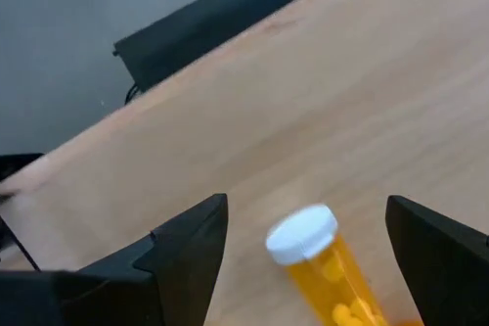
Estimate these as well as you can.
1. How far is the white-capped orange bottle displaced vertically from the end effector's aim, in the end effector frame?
Down 0.4 inches.
